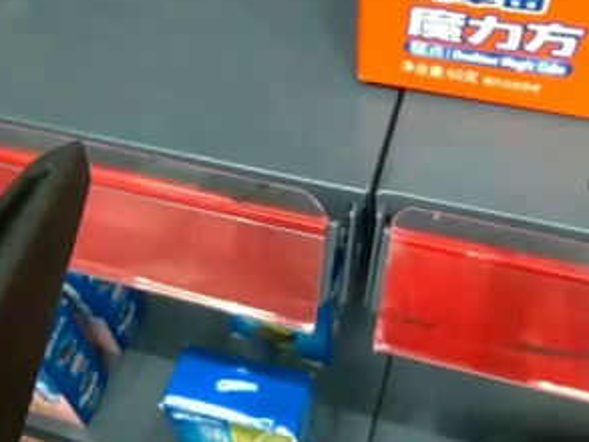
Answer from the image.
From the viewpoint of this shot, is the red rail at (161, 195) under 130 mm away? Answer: No
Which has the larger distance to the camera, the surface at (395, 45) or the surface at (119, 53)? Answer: surface at (119, 53)
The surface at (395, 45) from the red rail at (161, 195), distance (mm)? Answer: 88
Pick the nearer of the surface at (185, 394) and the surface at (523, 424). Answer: surface at (185, 394)
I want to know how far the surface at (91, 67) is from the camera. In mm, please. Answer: 237
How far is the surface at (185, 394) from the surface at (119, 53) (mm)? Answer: 264
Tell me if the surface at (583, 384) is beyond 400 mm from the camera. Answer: No
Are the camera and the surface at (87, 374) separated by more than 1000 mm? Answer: No
